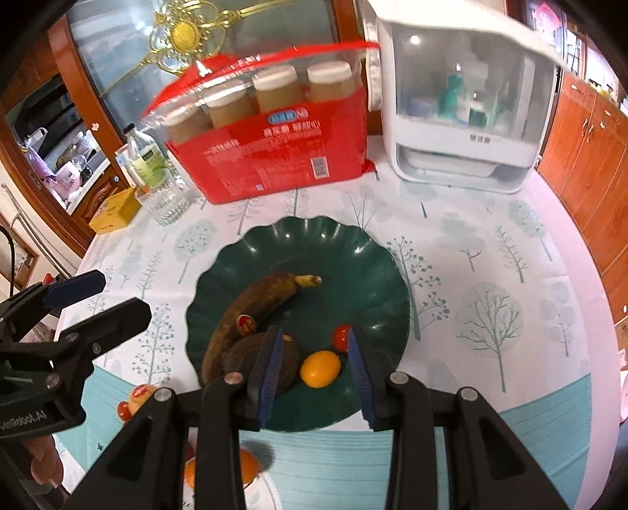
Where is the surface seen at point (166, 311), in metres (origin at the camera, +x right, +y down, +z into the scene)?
(-0.212, 0.059, 0.291)

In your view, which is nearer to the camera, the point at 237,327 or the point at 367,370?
the point at 367,370

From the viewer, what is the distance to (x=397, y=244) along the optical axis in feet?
0.933

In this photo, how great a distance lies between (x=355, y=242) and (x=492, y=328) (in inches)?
7.44

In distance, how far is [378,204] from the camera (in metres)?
0.326

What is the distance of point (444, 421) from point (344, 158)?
1.117ft

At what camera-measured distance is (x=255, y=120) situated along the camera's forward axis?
25.3 cm

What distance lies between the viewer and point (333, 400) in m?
0.189

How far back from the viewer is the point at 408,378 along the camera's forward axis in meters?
0.076

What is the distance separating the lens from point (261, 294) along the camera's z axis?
0.770 ft

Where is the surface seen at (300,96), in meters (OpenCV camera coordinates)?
(-0.018, -0.215, 0.240)

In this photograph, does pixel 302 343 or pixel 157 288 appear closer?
pixel 302 343

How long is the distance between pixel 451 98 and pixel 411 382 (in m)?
0.338

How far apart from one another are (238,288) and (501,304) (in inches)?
12.46

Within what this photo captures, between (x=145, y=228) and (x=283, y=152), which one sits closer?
(x=283, y=152)

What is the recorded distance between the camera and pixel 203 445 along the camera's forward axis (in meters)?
0.046

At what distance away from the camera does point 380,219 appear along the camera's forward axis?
31.1 centimetres
